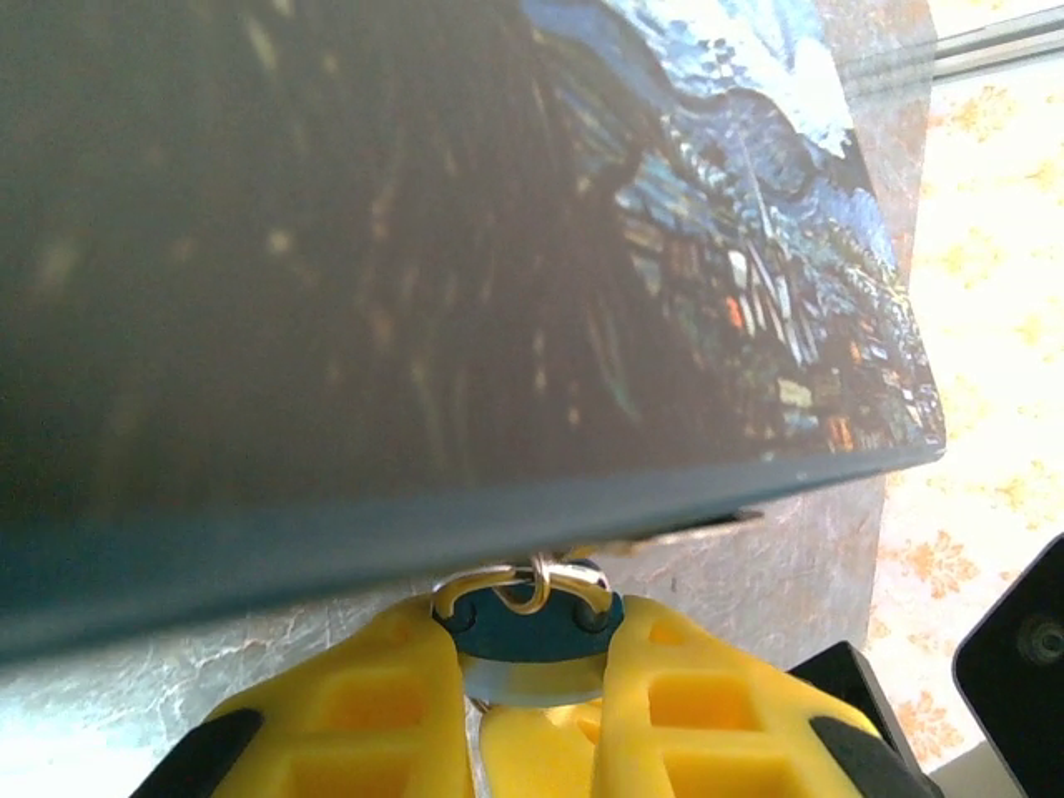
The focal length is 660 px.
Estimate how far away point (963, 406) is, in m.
0.590
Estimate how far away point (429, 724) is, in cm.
6.2
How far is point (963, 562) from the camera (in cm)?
56.9
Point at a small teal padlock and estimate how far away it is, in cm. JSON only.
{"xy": [534, 627], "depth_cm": 8.3}
